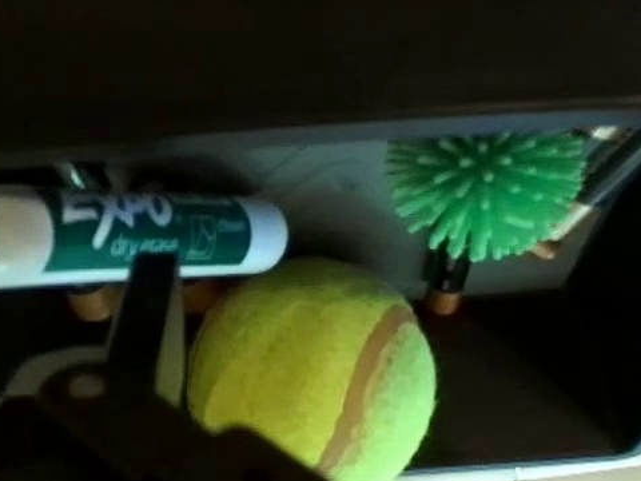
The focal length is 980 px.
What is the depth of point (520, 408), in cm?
27.6
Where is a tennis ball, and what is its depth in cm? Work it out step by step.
Position in the image: (309, 366)
Edges: (209, 314), (430, 416)
Span in the image = √((430 − 209)² + (416 − 314)²) = 243 px
Real span ≈ 5.9 cm
Depth = focal length × real span / span in the image = 980 × 5.9 / 243 = 23.8 cm
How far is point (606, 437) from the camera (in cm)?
27.1
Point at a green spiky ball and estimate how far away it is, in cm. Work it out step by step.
Position in the image: (481, 186)
Edges: (394, 203), (577, 193)
Span in the image = √((577 − 394)² + (203 − 193)²) = 183 px
Real span ≈ 3.4 cm
Depth = focal length × real span / span in the image = 980 × 3.4 / 183 = 18.2 cm
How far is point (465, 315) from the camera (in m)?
0.287
